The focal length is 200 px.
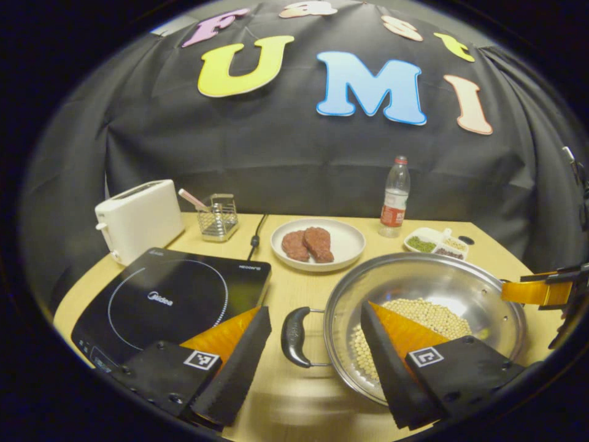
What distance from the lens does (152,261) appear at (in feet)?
1.013

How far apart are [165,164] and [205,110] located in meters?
0.267

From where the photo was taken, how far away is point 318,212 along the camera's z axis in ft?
2.138

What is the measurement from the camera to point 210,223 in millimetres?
510

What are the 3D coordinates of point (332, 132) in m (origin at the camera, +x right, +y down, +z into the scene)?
(0.111, -0.308, 0.538)

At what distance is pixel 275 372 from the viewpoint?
17.7 cm

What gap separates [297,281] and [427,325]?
24.9 cm

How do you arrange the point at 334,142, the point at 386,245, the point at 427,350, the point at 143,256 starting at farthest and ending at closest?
the point at 334,142 → the point at 386,245 → the point at 143,256 → the point at 427,350

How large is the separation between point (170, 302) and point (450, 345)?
309 mm

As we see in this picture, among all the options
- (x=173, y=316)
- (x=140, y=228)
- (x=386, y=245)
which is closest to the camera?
(x=173, y=316)

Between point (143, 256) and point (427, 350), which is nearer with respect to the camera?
point (427, 350)

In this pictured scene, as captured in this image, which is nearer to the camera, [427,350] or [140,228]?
[427,350]

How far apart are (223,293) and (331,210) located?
0.480m

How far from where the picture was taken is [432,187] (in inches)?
21.38

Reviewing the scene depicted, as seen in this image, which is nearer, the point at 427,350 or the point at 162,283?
the point at 427,350

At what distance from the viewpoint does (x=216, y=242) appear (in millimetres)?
503

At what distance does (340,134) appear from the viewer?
536mm

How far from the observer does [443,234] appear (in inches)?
17.84

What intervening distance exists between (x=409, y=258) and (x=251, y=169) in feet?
1.760

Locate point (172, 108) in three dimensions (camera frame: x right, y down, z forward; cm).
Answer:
(-46.0, -46.7, 50.1)

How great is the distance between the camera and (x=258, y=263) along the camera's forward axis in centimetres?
32.4

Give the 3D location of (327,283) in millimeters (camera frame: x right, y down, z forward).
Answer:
(61, 134, 349)

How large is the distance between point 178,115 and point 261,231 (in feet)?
1.868
